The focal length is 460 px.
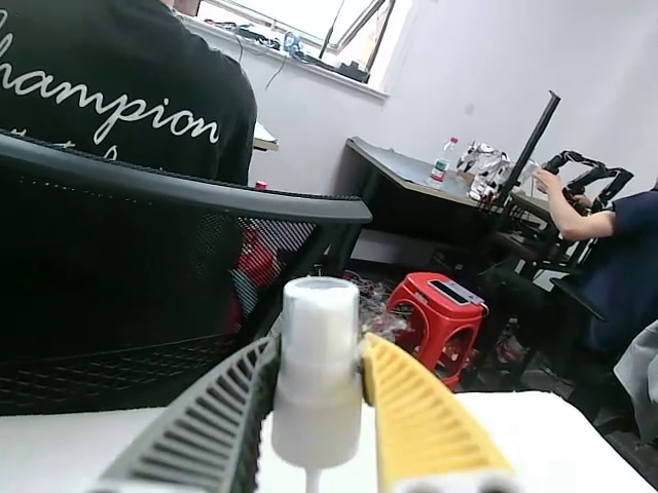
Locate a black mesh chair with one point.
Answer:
(155, 258)

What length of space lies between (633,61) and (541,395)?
8.647 feet

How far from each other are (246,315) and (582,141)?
8.704 ft

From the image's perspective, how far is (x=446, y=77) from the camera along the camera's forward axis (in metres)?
2.19

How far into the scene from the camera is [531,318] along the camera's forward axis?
5.650 feet

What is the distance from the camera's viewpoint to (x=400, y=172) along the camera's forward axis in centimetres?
190.5

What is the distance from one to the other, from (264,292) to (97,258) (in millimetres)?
204

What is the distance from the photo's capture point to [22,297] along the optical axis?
423 millimetres

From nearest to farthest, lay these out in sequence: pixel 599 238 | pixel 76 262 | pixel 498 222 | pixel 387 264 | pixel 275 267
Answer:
1. pixel 76 262
2. pixel 275 267
3. pixel 599 238
4. pixel 498 222
5. pixel 387 264

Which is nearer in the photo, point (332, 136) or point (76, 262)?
point (76, 262)

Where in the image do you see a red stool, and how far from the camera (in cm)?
[437,309], 157.4 cm

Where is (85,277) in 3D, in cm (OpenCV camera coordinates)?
(-22.6, 2.8, 43.0)

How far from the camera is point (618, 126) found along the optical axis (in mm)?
2683

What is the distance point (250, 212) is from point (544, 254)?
1.70 meters

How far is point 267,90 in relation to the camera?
1893 mm

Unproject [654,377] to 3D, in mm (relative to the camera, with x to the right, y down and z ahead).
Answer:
(945, 379, 1350)

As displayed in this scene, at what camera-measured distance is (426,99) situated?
219.7 centimetres

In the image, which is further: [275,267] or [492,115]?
[492,115]

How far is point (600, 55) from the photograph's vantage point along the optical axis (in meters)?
2.42
